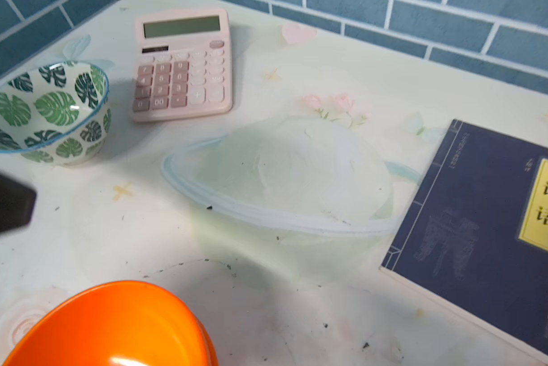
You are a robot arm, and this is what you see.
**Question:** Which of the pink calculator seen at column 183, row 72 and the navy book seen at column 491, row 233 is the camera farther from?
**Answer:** the pink calculator

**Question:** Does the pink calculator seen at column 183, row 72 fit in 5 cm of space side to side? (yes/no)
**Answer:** no

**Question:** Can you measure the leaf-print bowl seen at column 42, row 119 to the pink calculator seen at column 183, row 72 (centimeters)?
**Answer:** 16.0 cm

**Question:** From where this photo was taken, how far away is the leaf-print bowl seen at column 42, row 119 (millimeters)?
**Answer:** 335 mm

